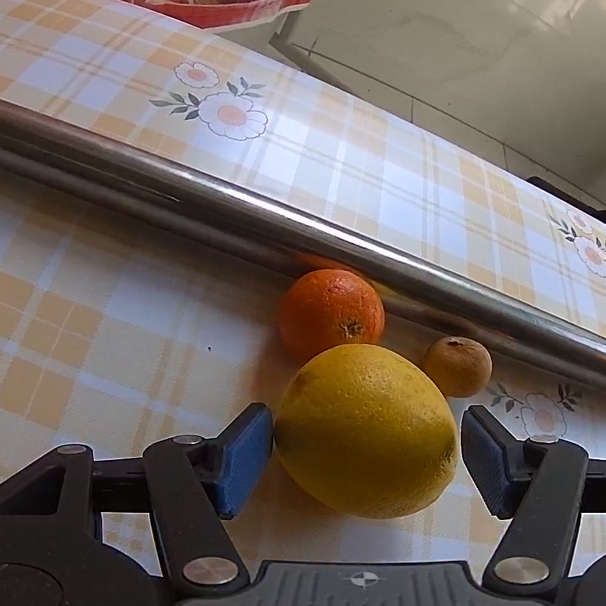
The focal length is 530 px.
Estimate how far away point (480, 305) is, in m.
0.232
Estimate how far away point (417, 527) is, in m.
0.190
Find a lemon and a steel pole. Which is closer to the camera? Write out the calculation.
Lemon: pixel (367, 451), depth ≈ 14.7 cm
Steel pole: pixel (108, 167), depth ≈ 18.5 cm
Comparison: 14.7 < 18.5
Closer: lemon
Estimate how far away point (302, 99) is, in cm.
30.9
